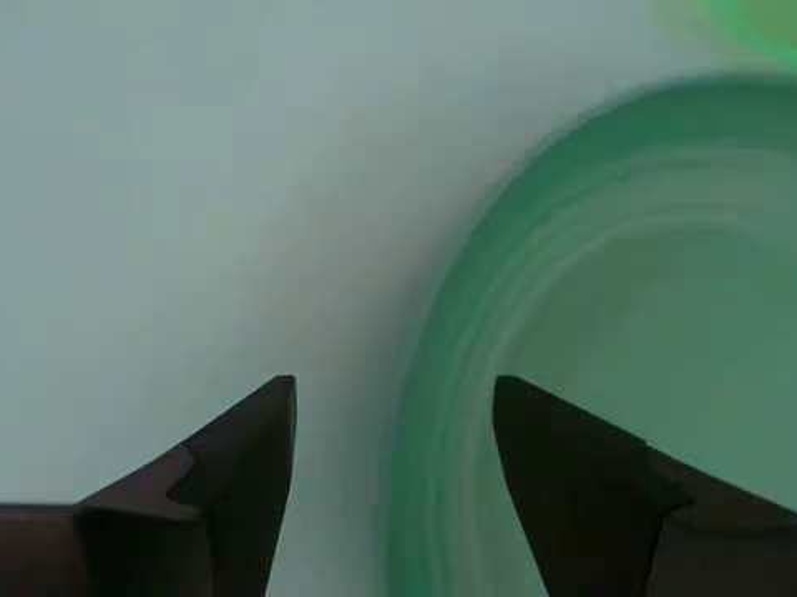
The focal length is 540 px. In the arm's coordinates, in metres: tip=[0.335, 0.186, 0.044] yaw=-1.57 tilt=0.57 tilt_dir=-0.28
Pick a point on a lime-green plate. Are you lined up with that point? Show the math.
Lime-green plate: at (658, 282)
Spot straight below the gripper: (347, 402)
Offset right in the image ≈ 0.103 m
Offset up in the image ≈ 0.039 m
Image right, in the arm's axes = (cos(yaw), sin(yaw)) = (cos(-1.57), sin(-1.57)) = (0.001, -1.000)
Image up, in the arm's axes = (-sin(yaw), cos(yaw)) = (1.000, 0.001)
Move = offset right · image right + offset up · image up = 0.103 · (0.001, -1.000) + 0.039 · (1.000, 0.001) = (0.039, -0.103) m
Target = tip + move = (0.335, 0.186) + (0.039, -0.103) = (0.374, 0.083) m
Distance to move = √(0.039² + (-0.103)²) = 0.110 m
Lined up (within 0.02 m)? 0.110 ≥ 0.02, so no
